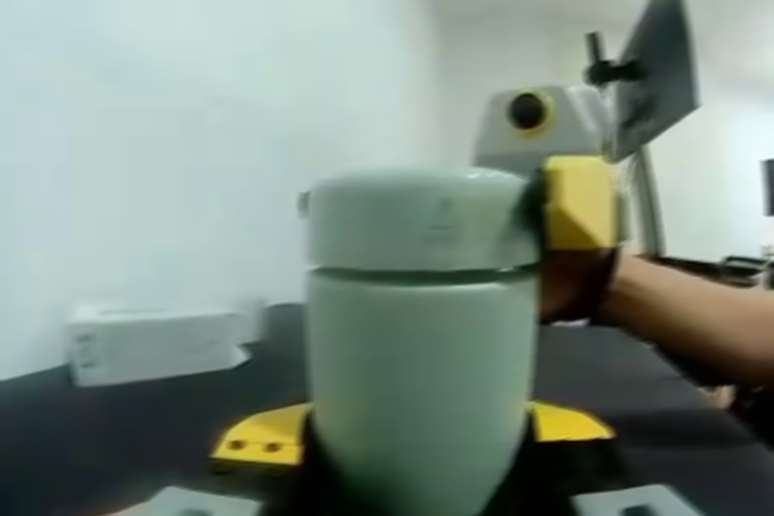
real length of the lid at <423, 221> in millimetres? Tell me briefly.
Best guess, 49 millimeters.
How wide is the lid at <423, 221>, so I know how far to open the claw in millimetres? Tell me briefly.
19 millimeters
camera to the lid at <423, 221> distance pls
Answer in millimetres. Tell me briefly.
The camera is 68 millimeters from the lid at <423, 221>.
